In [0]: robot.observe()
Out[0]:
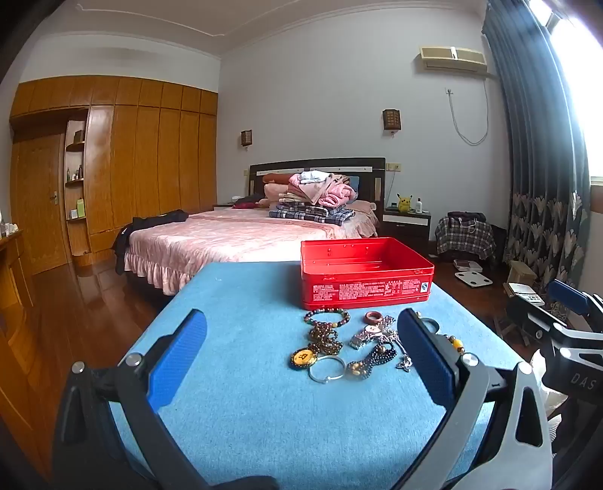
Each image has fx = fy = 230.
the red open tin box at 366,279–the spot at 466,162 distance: 8.0 feet.
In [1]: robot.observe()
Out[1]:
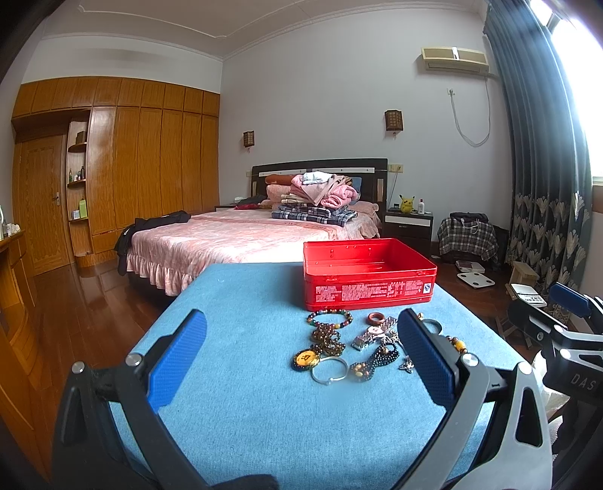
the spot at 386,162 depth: 7.7 feet.
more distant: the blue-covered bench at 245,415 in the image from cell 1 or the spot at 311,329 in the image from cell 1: The spot at 311,329 in the image from cell 1.
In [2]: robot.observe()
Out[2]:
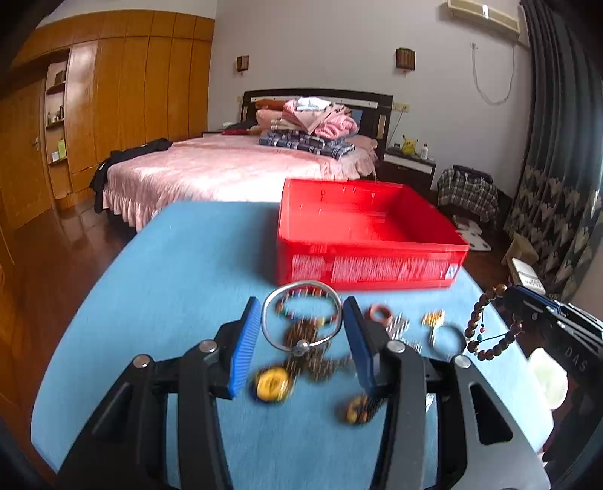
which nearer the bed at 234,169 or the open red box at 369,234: The open red box.
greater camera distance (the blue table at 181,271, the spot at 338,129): The spot at 338,129.
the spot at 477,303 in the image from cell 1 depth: 4.0 feet.
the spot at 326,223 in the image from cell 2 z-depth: 1.3 feet.
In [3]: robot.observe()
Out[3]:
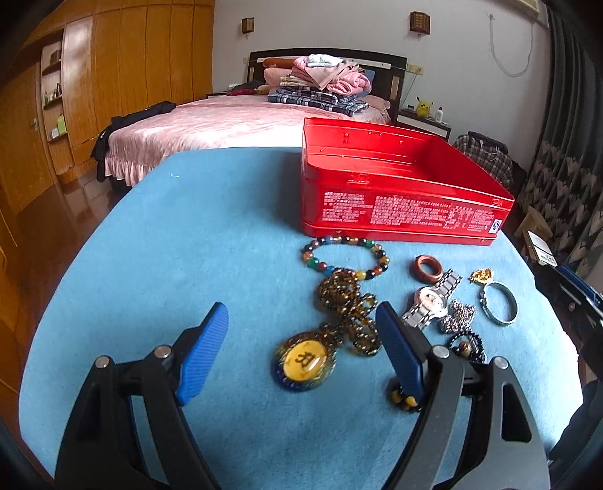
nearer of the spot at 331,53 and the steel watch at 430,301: The steel watch at 430,301.
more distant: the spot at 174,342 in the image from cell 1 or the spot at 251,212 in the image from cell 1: The spot at 251,212 in the image from cell 1.
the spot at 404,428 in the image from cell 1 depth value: 0.5 feet.
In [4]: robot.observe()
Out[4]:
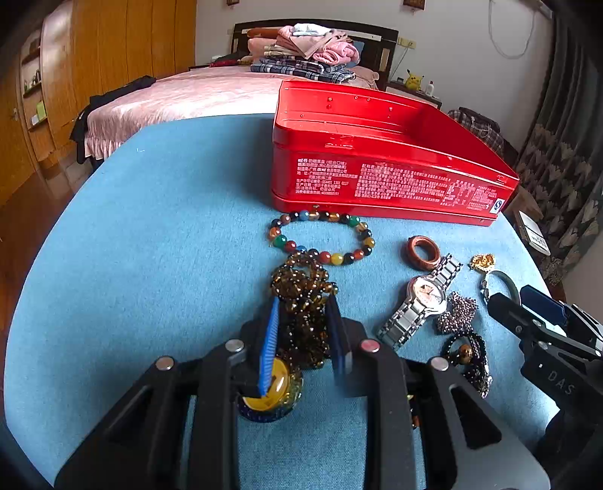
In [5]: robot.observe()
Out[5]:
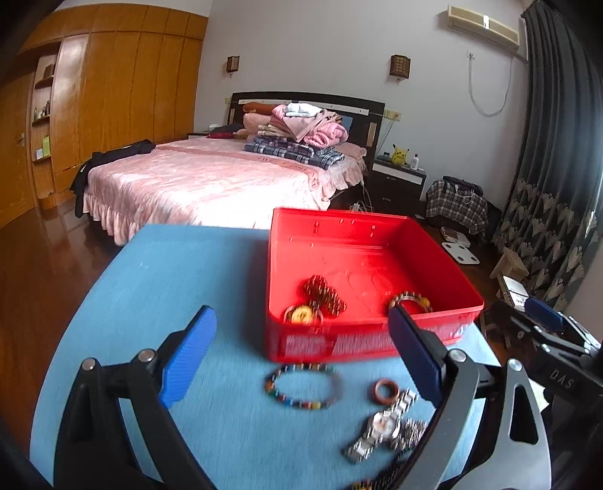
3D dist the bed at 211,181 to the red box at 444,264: 2.6 feet.
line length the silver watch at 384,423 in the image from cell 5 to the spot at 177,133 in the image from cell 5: 12.5 feet.
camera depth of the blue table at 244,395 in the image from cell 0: 0.7 feet.
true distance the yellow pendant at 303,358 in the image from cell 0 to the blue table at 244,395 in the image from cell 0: 0.3 feet.
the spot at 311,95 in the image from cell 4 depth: 0.9 feet.
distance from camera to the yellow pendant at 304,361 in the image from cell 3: 0.4 feet.
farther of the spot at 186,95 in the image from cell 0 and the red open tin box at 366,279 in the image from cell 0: The spot at 186,95 in the image from cell 0.
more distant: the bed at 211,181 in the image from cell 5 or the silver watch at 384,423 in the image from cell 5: The bed.
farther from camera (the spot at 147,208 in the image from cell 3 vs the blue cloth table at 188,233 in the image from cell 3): The spot at 147,208 in the image from cell 3.
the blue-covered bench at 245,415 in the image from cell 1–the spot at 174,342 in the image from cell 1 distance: 0.5 feet.
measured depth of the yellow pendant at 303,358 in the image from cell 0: 0.9 feet.
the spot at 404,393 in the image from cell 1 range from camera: 0.6 feet.
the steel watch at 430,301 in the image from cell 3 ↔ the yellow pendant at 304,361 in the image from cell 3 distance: 0.3 feet.
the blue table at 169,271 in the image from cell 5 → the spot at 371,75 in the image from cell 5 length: 8.2 feet.
